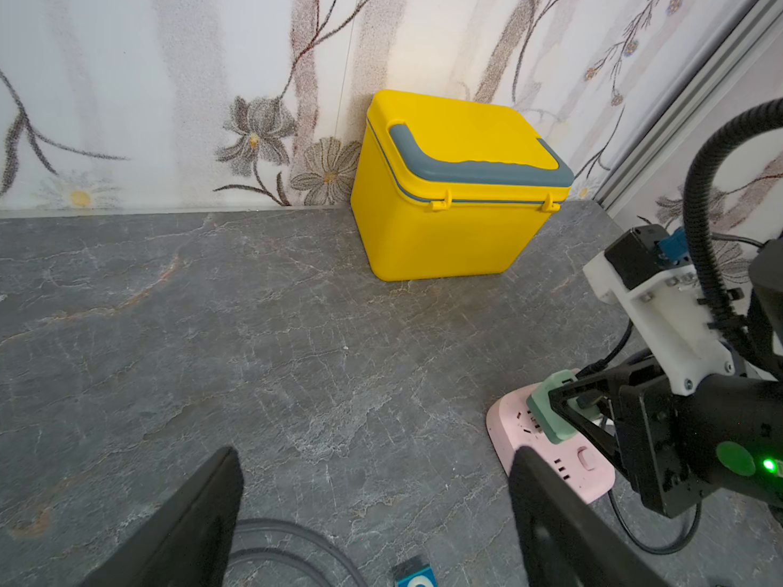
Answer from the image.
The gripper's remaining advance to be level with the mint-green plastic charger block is 14.4 centimeters.
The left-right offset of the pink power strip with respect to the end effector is 18.2 centimeters right.
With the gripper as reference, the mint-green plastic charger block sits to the right.
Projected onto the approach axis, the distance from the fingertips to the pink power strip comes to 15.0 centimeters.
